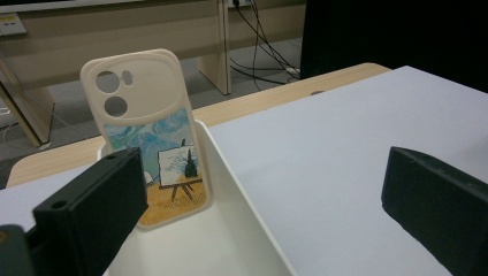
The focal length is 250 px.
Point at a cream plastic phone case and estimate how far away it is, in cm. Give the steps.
Position in the image: (151, 125)
Opposite edges: (124, 54), (178, 217)
Size in the image = sqrt((178 - 124)**2 + (217 - 54)**2) = 172 px
Actual size ~ 16.6 cm
Distance from the camera = focal length * actual size / size in the image = 250 * 16.6 / 172 = 24.1 cm
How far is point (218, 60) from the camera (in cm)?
178.0
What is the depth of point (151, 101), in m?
0.221
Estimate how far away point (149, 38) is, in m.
1.442
